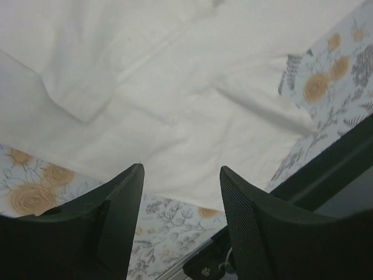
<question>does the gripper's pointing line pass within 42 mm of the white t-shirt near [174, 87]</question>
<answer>Yes.</answer>
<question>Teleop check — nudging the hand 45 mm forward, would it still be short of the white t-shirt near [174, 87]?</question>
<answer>Yes.</answer>
